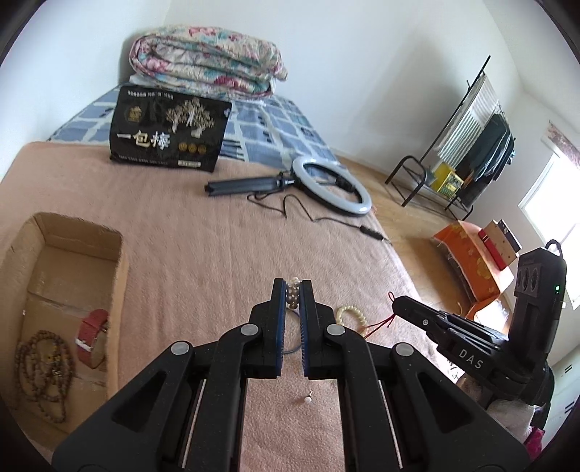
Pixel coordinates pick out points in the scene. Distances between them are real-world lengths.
- So how far is the spot at (301, 237) from the spot at (455, 209)? Tell me briefly.
- Approximately 325.1 centimetres.
- Which would the camera see as farther away: the spot at (275, 341) or the spot at (346, 315)? Tell me briefly.
- The spot at (346, 315), by depth.
- Checking: how far is the spot at (400, 215) from my camera right now? Tell me briefly.
- 160.6 centimetres.
- which is nearer, the spot at (301, 237) or the spot at (406, 180)
Tell me briefly.
- Going with the spot at (301, 237).
- Give me the depth of the spot at (455, 209). Answer in a sentence.
- The spot at (455, 209) sits about 261.5 centimetres away.
- Quick one: depth of the spot at (159, 155)? Tell me briefly.
- Approximately 36.1 centimetres.
- The spot at (346, 315) and the spot at (159, 155): distance? Answer in a sentence.
- It's about 44.3 centimetres.
